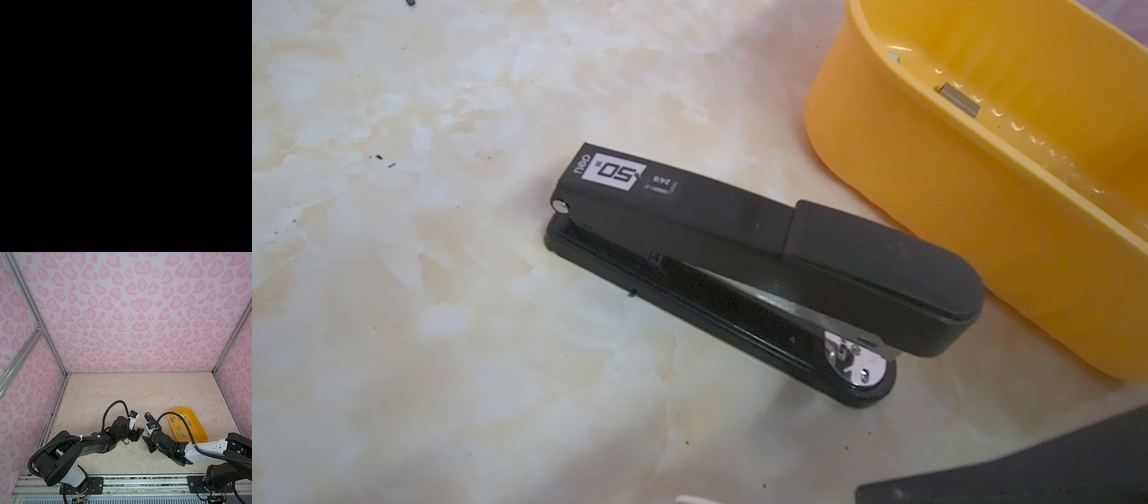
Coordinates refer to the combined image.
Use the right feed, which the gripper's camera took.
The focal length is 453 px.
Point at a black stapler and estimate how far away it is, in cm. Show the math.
Position in the image: (759, 265)
Edges: (561, 176), (945, 350)
Size in pixels = √((945 - 561)² + (350 - 176)²) = 422 px
Physical size ≈ 13.9 cm
Depth = focal length × physical size / size in pixels = 453 × 13.9 / 422 = 14.9 cm
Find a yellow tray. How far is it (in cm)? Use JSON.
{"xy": [950, 220], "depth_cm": 20.9}
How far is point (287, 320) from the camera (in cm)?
14.8
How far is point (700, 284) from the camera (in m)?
0.18
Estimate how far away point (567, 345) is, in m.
0.17
